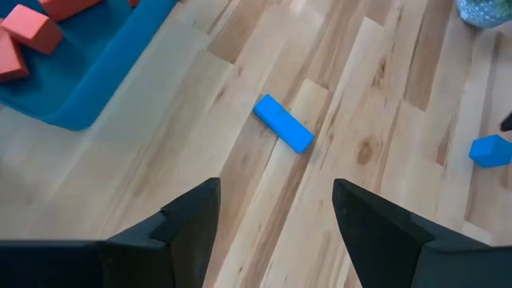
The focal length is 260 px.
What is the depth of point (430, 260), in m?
0.06
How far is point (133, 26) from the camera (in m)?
0.25
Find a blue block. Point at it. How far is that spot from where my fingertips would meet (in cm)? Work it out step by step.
Where the fingertips would meet: pixel (281, 191), depth ≈ 11.0 cm
Blue block: pixel (290, 130), depth ≈ 29.8 cm
Forward = object depth - fingertip depth = 29.8 - 11.0 = 18.8 cm
Right of the fingertips ≈ 2.8 cm
Down from the fingertips ≈ -3.7 cm
Distance = √(forward² + right² + down²) = √(18.8² + 2.8² + (-3.7)²) = 19.4 cm
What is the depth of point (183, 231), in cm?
6.6
